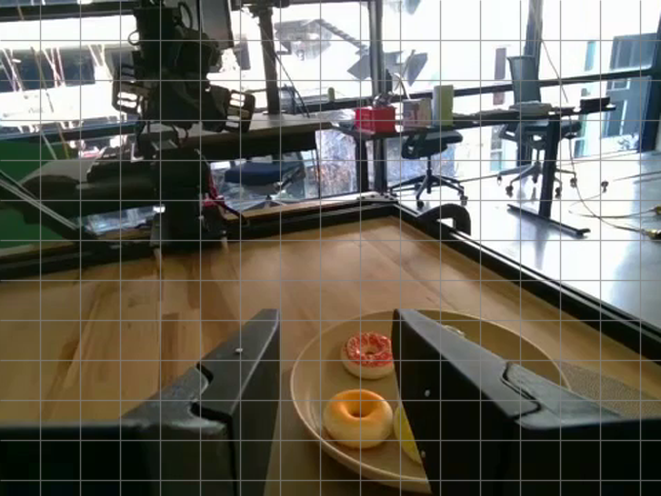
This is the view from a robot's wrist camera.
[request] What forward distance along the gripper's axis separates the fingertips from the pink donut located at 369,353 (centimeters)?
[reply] 22.6cm
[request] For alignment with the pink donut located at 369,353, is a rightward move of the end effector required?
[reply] Yes
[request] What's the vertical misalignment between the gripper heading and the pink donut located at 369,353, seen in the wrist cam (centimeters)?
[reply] Down 15.8cm
